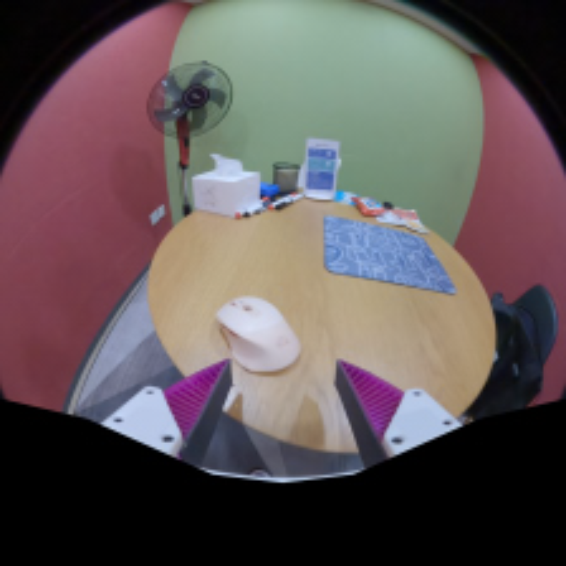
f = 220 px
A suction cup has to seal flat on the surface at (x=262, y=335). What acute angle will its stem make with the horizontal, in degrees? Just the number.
66

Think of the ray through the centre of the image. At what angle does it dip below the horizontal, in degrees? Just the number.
40

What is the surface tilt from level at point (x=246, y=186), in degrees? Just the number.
89

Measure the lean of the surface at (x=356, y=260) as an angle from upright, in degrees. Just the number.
89

